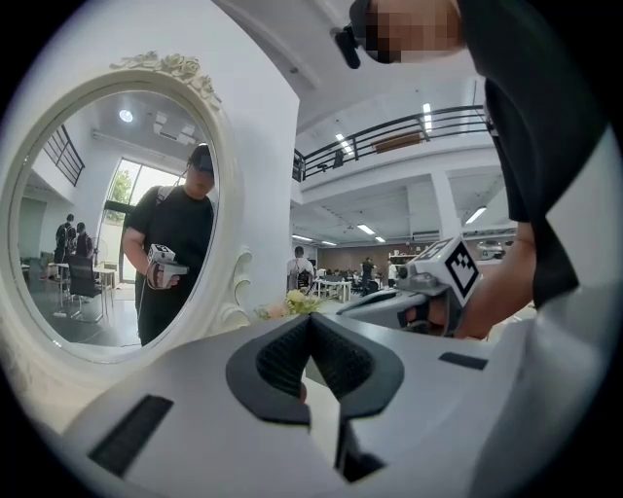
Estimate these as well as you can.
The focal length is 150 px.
**Tell me which of pixel (x=221, y=216) and pixel (x=305, y=171) sits nearer to the lens.
A) pixel (x=221, y=216)
B) pixel (x=305, y=171)**
A

**Please report the distance between the lens and pixel (x=259, y=116).
A) 1.95 meters
B) 0.38 meters
C) 1.13 meters
D) 0.65 meters**
B

**How far is pixel (x=400, y=128) from pixel (x=305, y=171)?
A) 2.02 meters
B) 3.06 meters
C) 6.97 meters
D) 4.61 meters**
A

**How distant is pixel (x=381, y=218) from pixel (x=259, y=116)?
A) 2.25 meters
B) 3.72 meters**
B

**how far between pixel (x=221, y=216) and pixel (x=325, y=159)
A) 5.23 meters
B) 8.16 meters
C) 3.35 meters
D) 12.74 meters**
C

**distance from camera to pixel (x=281, y=257)?
A) 0.29 meters
B) 0.46 meters
C) 0.71 meters**
B

**Could you estimate how far pixel (x=325, y=159) is from the camera?
A) 14.40 meters
B) 6.55 meters
C) 2.98 meters
D) 1.35 meters**
C

**depth from camera for pixel (x=381, y=218)
A) 2.41 meters
B) 5.12 meters
C) 3.51 meters**
C

